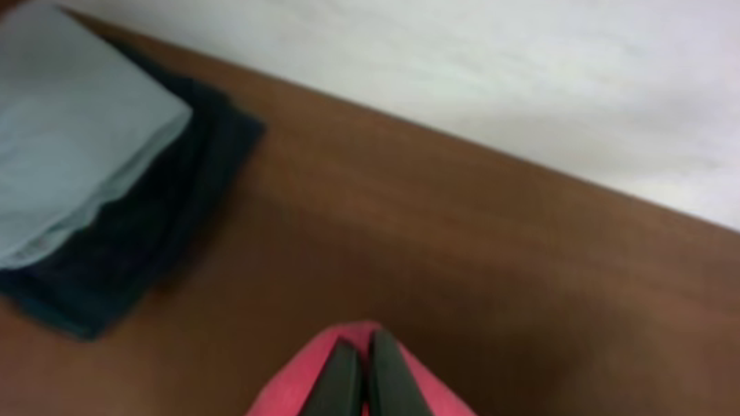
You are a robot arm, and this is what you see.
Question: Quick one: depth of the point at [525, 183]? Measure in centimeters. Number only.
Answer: 55

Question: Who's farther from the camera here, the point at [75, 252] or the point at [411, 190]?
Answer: point at [411, 190]

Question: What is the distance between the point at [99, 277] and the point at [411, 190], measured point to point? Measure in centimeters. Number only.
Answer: 32

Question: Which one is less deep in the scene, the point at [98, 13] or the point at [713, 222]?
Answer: point at [98, 13]

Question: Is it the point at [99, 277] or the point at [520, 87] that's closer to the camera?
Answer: point at [99, 277]

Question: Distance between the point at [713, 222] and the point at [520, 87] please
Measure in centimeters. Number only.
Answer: 36

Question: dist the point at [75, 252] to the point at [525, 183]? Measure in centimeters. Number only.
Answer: 48

